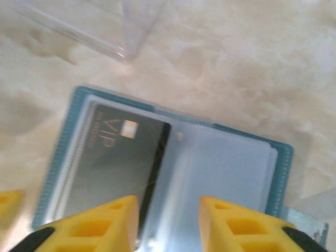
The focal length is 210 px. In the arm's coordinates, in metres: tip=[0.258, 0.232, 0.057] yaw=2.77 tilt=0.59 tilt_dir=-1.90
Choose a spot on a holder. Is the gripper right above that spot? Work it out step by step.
Holder: at (231, 168)
Spot straight below the gripper: (170, 190)
Offset right in the image ≈ 0.042 m
Offset up in the image ≈ 0.014 m
Image right, in the arm's axes = (cos(yaw), sin(yaw)) = (cos(2.77), sin(2.77)) = (-0.932, 0.363)
Image up, in the arm's axes = (-sin(yaw), cos(yaw)) = (-0.363, -0.932)
Move = offset right × image right + offset up × image up = 0.042 × (-0.932, 0.363) + 0.014 × (-0.363, -0.932) = (-0.044, 0.002) m
New position = tip + move = (0.258, 0.232) + (-0.044, 0.002) = (0.214, 0.234) m
Length of the move = √((-0.044)² + 0.002²) = 0.044 m
Lined up (within 0.02 m)? 0.044 ≥ 0.02, so no
